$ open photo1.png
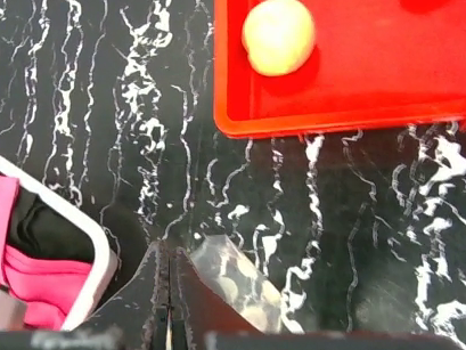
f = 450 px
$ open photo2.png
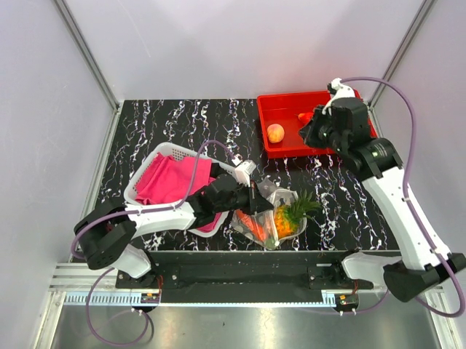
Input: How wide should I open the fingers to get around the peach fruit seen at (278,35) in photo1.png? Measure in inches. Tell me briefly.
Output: About 3 inches, judging by the image.
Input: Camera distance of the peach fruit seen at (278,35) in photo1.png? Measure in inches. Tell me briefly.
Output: Depth: 17 inches.
